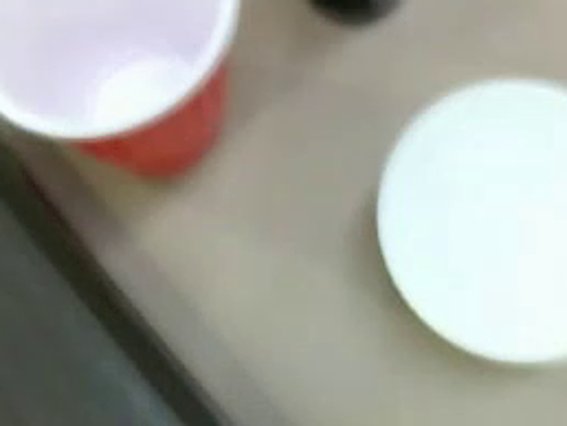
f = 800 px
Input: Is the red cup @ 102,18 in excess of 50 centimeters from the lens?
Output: no
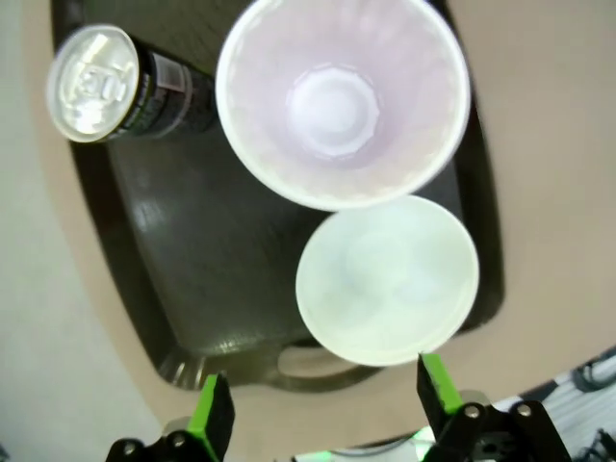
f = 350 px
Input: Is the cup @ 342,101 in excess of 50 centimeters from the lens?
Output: no
